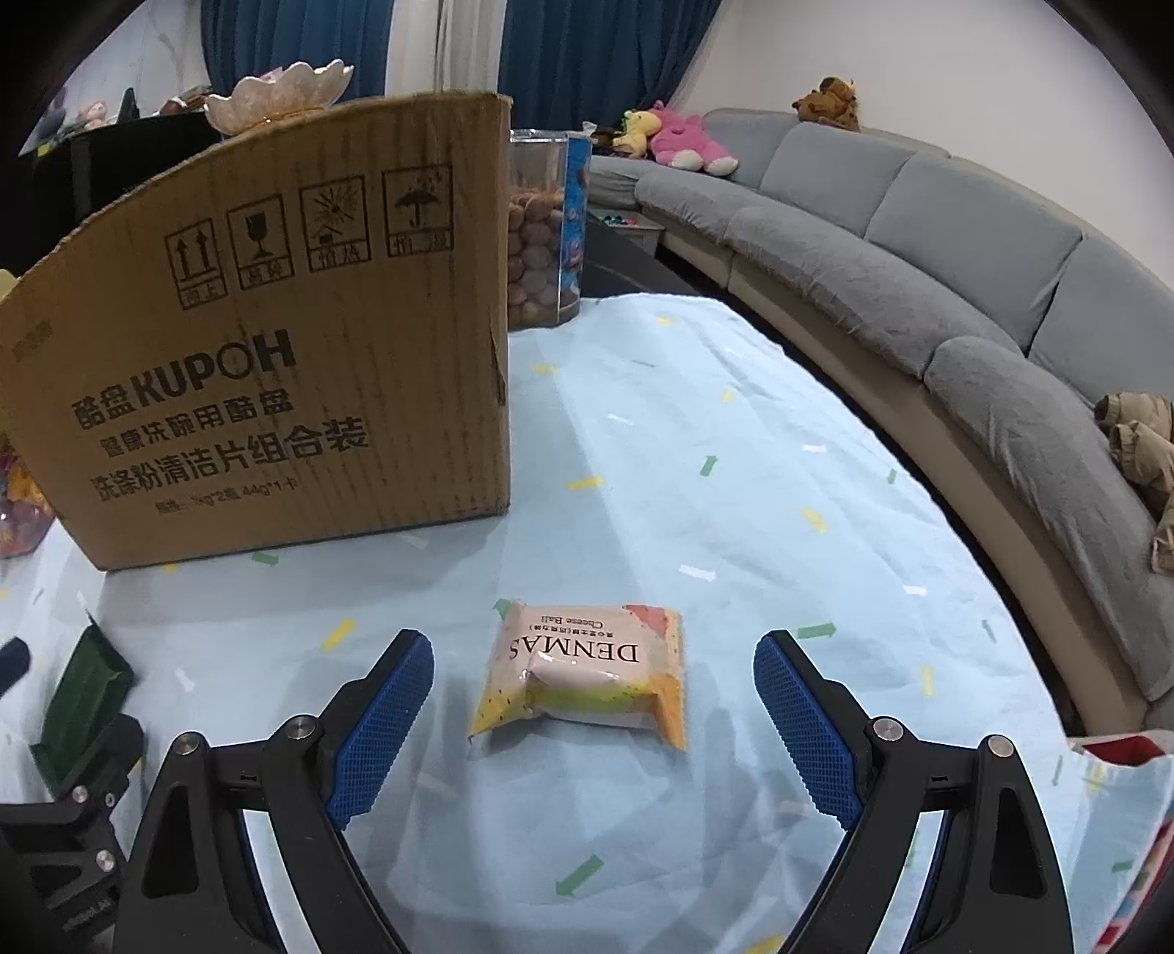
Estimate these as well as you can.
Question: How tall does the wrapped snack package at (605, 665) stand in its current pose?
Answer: About 1.1 inches.

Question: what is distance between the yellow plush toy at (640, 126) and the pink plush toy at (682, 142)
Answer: About 12.7 inches.

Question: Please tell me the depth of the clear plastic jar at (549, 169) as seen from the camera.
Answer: About 8.8 inches.

